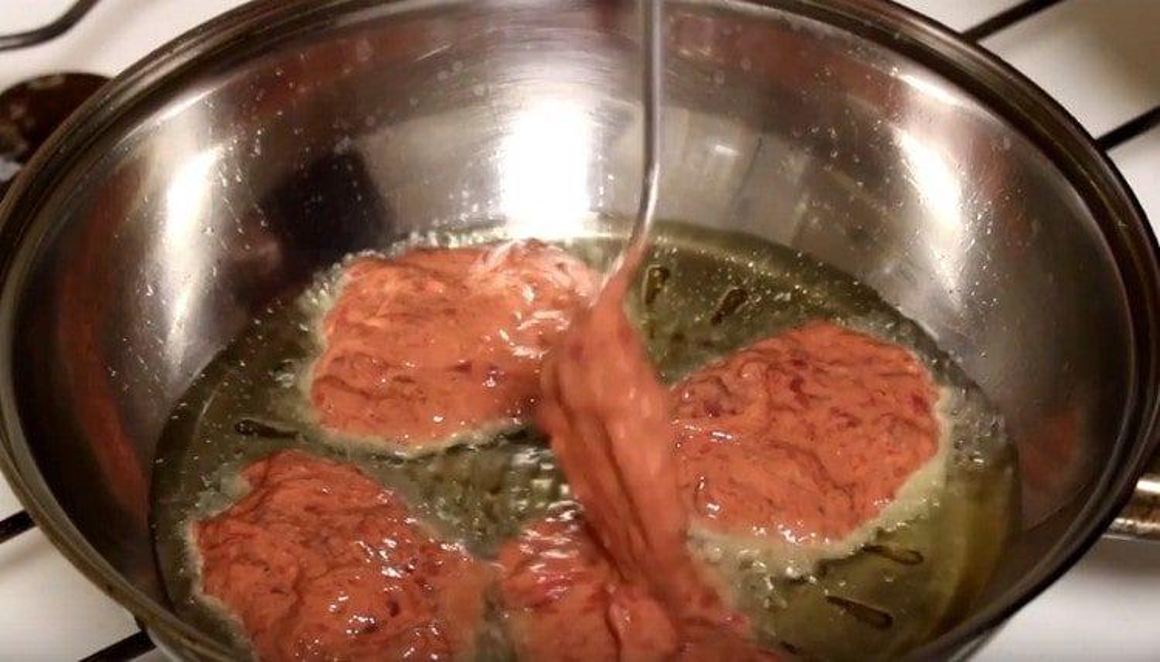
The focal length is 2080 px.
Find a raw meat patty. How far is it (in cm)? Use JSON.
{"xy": [443, 341], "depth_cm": 50.5}
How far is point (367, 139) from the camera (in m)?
0.531
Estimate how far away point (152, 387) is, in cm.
49.4
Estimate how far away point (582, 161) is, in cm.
54.8
